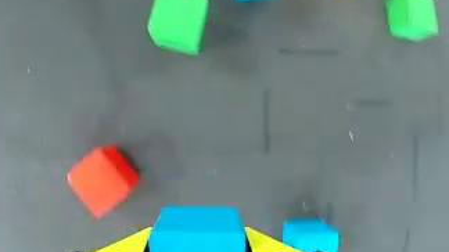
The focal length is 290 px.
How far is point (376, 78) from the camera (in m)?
0.192
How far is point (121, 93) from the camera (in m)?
0.189
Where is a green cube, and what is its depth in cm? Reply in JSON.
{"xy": [176, 25], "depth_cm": 15.9}
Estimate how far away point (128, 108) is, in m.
0.189
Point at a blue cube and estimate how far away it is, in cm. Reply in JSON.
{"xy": [197, 243], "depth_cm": 8.6}
